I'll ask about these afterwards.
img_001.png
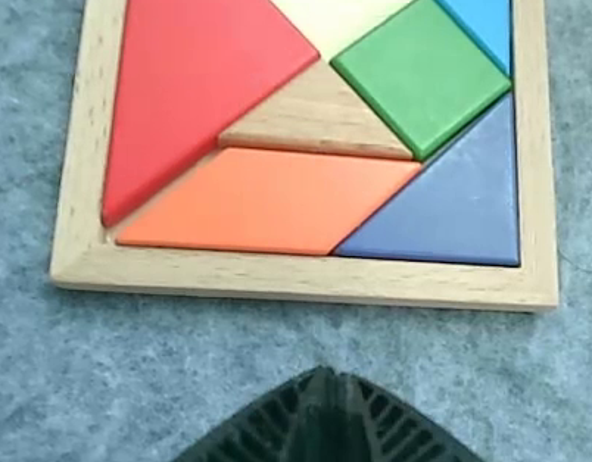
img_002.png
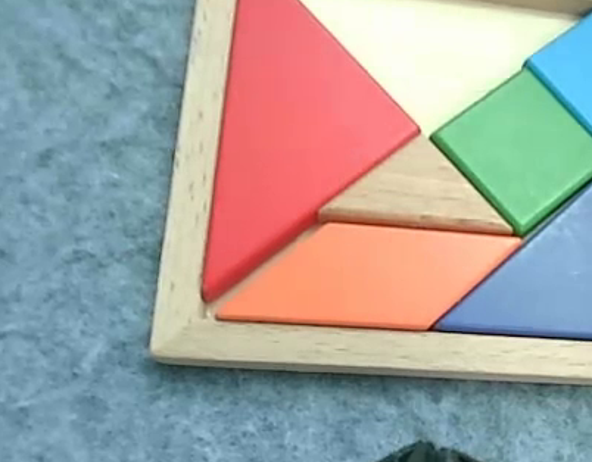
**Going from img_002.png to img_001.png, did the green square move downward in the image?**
no

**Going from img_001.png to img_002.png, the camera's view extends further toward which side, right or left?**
left

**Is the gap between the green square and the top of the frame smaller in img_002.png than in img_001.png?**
no

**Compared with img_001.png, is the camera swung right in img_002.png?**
no

